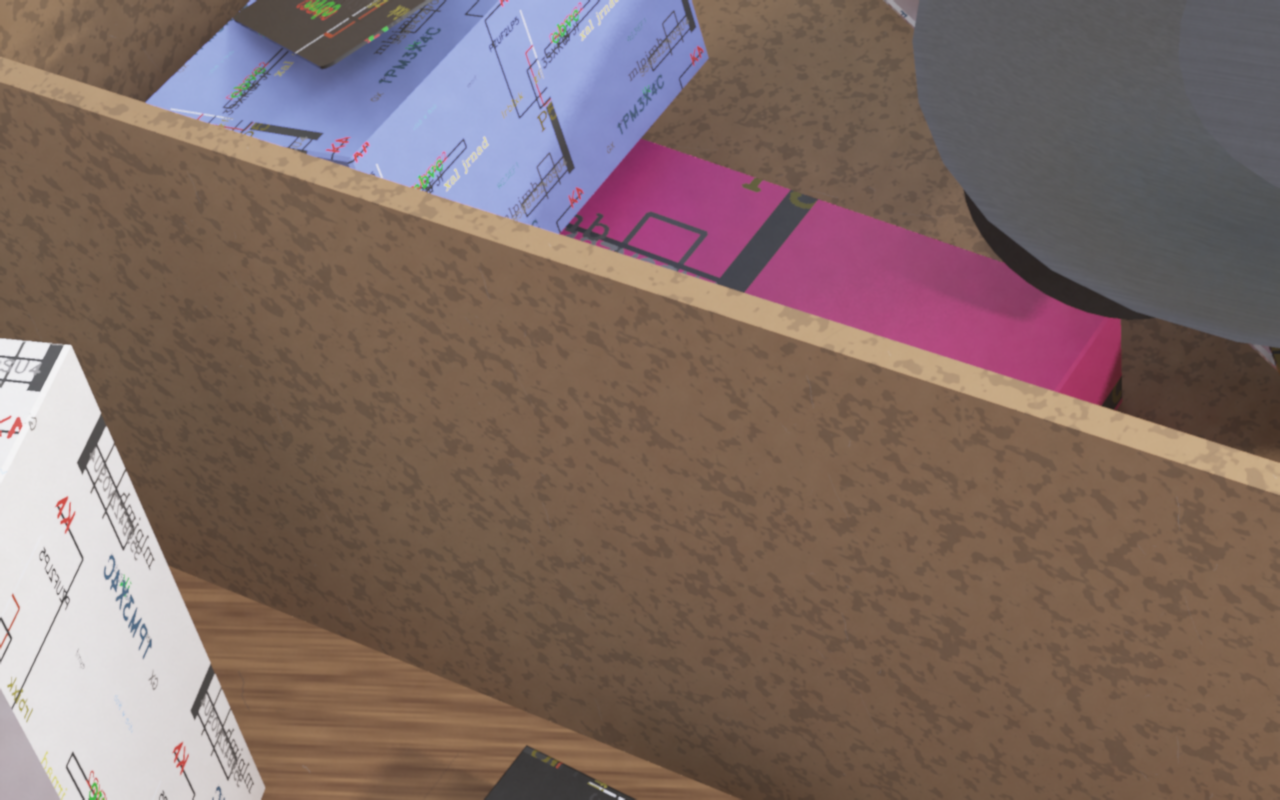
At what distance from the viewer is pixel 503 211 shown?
2.175 feet

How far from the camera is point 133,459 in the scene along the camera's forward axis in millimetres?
666

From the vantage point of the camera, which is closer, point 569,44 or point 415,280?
point 415,280

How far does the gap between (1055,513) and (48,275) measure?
0.251m

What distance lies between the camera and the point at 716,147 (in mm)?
770

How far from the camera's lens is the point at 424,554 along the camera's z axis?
623mm

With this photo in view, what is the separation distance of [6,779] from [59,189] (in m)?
0.127

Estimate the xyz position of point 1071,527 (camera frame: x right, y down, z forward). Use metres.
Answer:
(0.076, 0.023, 0.487)

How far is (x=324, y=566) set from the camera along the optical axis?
2.146 ft

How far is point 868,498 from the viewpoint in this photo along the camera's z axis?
514 millimetres

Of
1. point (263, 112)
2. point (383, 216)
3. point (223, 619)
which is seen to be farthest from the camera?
point (223, 619)

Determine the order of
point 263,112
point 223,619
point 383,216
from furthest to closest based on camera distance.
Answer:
point 223,619
point 263,112
point 383,216

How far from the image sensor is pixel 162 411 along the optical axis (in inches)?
25.18

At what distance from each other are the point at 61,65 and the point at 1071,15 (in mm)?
270

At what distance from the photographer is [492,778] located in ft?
2.109

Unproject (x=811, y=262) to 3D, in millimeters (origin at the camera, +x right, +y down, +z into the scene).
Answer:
(42, -34, 682)

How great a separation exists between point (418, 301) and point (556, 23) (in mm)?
143

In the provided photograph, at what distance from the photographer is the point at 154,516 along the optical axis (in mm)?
684

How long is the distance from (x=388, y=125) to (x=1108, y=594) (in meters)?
0.212

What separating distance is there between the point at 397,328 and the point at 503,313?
0.110 feet

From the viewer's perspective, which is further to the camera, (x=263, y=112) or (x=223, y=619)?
(x=223, y=619)

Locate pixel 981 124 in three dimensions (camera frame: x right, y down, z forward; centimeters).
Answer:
(7.1, -5.7, 57.1)
